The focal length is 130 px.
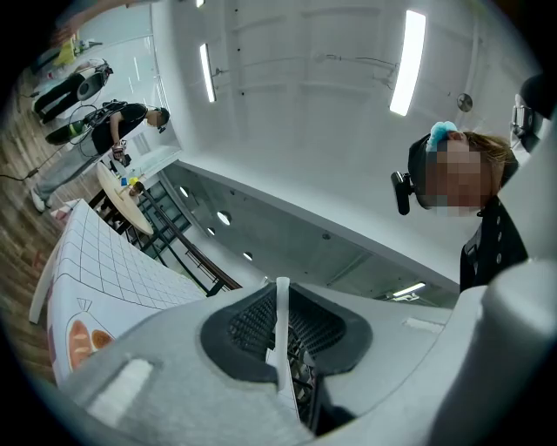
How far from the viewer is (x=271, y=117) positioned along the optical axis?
244.3cm

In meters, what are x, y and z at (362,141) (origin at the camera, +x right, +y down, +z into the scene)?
(1.427, -1.371, 1.878)

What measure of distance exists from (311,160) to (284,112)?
115.5 cm

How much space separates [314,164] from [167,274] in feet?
8.73

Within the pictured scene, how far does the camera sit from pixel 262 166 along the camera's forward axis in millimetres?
2355

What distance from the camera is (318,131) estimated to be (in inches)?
85.72

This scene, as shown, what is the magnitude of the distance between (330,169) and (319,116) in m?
1.01

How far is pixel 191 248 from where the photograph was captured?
4.378ft

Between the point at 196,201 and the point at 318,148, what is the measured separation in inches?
216.83

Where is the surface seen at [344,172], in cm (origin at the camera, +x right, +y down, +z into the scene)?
(118.2, -87.8, 223.1)

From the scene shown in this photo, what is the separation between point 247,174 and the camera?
7.180 feet

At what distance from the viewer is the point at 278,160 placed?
98.80 inches

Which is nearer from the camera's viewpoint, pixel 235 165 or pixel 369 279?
pixel 235 165

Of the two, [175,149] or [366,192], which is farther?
[175,149]

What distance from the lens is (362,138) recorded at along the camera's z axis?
6.075 ft

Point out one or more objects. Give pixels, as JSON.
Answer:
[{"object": "thin white straw", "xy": [281, 335]}]

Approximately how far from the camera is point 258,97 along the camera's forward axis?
2.25m

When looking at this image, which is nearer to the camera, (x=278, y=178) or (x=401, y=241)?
(x=401, y=241)
